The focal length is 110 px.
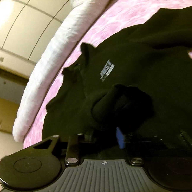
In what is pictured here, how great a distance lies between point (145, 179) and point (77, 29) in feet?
1.92

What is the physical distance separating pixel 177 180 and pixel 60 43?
24.49 inches

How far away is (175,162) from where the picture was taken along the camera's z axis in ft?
0.14

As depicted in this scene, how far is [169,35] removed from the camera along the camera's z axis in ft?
0.44

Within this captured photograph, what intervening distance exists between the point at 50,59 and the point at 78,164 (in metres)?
0.60

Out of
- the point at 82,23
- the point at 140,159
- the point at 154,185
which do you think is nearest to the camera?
the point at 154,185

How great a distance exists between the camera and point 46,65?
554mm

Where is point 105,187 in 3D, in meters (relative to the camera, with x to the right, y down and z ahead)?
(0.003, 0.039, 0.035)

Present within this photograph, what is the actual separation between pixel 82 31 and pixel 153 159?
0.56 metres

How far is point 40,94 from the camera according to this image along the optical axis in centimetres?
61.1

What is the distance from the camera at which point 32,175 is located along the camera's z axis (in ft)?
0.12

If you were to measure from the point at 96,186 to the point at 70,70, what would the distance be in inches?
15.78

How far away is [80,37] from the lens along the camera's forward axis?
493 millimetres

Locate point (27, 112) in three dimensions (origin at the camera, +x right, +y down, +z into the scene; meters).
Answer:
(-0.495, 0.107, 0.672)

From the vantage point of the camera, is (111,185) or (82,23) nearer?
(111,185)

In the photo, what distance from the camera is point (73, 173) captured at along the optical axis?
0.145 ft

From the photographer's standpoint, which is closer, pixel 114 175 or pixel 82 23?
pixel 114 175

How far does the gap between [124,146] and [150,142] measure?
0.02 meters

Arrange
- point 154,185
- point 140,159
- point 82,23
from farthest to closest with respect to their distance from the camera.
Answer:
point 82,23
point 140,159
point 154,185

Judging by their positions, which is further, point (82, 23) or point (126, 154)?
point (82, 23)

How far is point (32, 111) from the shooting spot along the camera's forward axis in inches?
26.15

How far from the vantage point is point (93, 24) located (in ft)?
1.55

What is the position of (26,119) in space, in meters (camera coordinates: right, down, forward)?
(-0.527, 0.163, 0.699)
